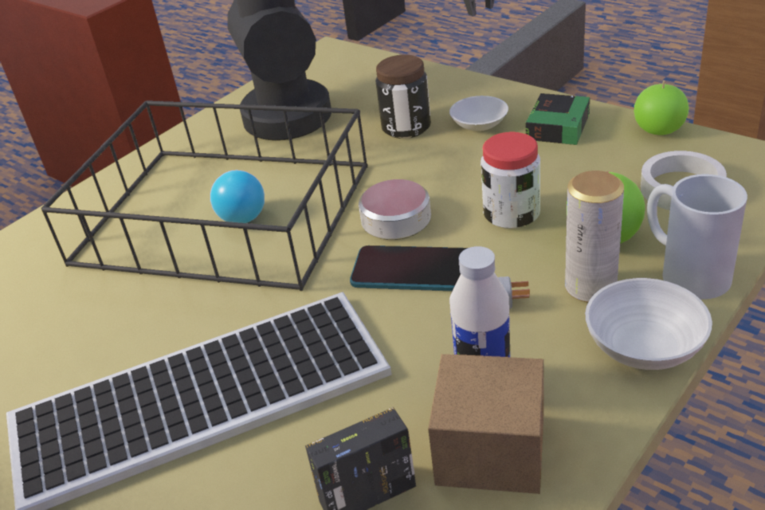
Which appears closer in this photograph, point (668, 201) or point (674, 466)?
point (668, 201)

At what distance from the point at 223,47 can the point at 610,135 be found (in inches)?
104.29

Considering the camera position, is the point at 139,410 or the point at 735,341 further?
the point at 735,341

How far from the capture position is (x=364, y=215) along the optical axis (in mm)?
1016

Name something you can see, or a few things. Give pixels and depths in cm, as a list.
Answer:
- can [394,209]: 100.9 cm
- mug [700,233]: 83.5 cm

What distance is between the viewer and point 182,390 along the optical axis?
840mm

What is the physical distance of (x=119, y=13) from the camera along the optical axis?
2.22 metres

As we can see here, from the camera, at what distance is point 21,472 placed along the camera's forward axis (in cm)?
78.0

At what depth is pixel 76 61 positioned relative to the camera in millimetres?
2307

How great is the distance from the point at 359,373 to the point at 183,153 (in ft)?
1.75

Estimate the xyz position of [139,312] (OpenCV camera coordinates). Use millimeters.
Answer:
(-272, 65, 967)

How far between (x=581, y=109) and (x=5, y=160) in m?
2.40

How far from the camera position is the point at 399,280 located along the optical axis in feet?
3.11

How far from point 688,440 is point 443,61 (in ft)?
6.11

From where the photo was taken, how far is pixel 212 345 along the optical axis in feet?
2.90

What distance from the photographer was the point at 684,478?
1666 mm

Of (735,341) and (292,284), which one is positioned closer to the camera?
(292,284)

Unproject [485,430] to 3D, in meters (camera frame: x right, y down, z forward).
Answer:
(0.082, 0.139, 0.685)
